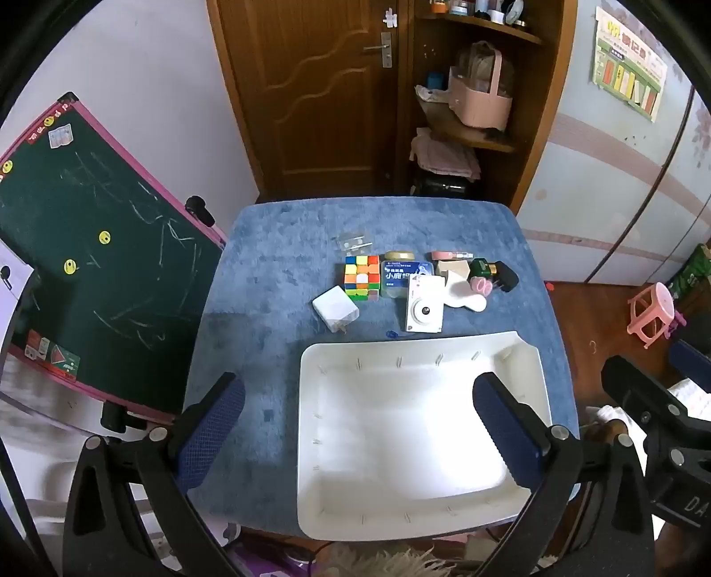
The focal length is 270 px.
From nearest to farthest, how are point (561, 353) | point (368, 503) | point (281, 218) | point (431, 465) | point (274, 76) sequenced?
point (368, 503) < point (431, 465) < point (561, 353) < point (281, 218) < point (274, 76)

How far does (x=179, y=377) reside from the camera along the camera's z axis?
491 mm

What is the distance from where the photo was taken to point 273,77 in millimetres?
909

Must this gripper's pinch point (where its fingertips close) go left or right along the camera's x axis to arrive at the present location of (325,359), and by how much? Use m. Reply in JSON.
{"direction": "left", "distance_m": 0.040}

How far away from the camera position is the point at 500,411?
0.255ft

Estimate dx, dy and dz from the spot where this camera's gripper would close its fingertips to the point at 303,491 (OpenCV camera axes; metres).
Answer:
(-0.059, 0.181, 0.112)

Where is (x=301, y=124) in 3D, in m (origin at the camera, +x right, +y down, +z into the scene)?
(-0.272, -0.853, 1.144)

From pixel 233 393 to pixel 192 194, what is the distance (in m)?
1.086

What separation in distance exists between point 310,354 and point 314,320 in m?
0.112

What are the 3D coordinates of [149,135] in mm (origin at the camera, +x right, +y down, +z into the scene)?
(-659, -513, 563)

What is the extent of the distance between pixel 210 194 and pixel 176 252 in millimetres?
629

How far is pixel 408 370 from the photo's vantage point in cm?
37.3

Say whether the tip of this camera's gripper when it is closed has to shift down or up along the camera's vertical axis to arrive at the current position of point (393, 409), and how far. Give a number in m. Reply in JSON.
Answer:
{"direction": "down", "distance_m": 0.118}

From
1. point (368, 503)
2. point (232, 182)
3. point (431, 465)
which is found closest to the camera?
point (368, 503)

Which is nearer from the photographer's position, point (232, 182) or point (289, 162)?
point (232, 182)

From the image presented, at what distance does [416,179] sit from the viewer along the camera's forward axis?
1136 mm

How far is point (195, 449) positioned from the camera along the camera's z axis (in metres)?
0.064

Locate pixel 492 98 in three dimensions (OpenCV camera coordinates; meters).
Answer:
(0.420, -0.617, 0.605)

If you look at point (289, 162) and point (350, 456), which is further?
point (289, 162)

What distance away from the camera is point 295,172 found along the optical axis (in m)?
1.399

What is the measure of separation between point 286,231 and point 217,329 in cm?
23.7

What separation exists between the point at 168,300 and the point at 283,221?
0.310 meters

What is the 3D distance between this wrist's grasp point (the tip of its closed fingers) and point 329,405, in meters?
0.253

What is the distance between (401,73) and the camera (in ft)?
2.889

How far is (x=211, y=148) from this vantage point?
0.940 meters

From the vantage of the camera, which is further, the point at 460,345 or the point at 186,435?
the point at 460,345

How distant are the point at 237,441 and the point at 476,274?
0.457 metres
